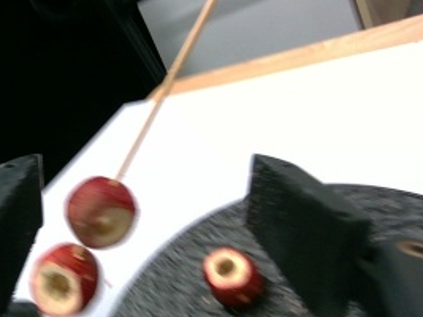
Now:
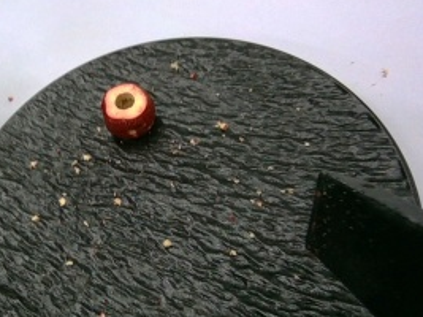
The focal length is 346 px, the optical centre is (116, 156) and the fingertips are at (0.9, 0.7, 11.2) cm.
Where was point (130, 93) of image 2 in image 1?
[229, 259]
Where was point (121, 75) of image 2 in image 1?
[213, 241]
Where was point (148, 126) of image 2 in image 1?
[257, 289]
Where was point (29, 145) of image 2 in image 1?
out of view
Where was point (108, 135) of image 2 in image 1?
[218, 305]
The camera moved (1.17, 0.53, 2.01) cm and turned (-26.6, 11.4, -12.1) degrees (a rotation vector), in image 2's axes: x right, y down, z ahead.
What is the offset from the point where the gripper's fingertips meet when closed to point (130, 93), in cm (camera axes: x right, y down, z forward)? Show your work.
Same point in image 1: (229, 259)
Lens distortion: small
With the camera's turn undone = (229, 259) rotated by (26.6, -11.4, 12.1) degrees = (148, 108)
Shift in x = 148 - 130 = 18 px
Pixels from centre = 148 - 116 = 32 px
Depth = (focal length * move right - pixels from centre * move ahead) / shift = (346 * 1.17 - 32 * 2.01) / 18 = (404.82 - 64.32) / 18 = 340.5 / 18 = 18.9 cm
Right of the camera = (x - centre x) * depth / focal length = (130 - 116) * 18.9 / 346 = 0.8 cm
Down from the camera = (y - centre y) * depth / focal length = (93 - 156) * 18.9 / 346 = -3.4 cm
Offset = (right, down, depth) - fingertips = (0.8, -3.4, 18.9) - (0.9, 0.7, 11.2) = (-0.1, -4.1, 7.7) cm
Between the fingers? no
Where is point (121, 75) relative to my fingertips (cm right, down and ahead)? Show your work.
Same point in image 1: (213, 241)
Lens distortion: small, but there's too little parallax to triangulate reliably
Estimated depth: about 22.1 cm
Right of the camera = (x - centre x) * depth / focal length = (121 - 116) * 22.1 / 346 = 0.3 cm
Down from the camera = (y - centre y) * depth / focal length = (75 - 156) * 22.1 / 346 = -5.2 cm
Offset = (right, down, depth) - fingertips = (0.3, -5.2, 22.1) - (0.9, 0.7, 11.2) = (-0.6, -5.9, 10.9) cm
Between the fingers? no
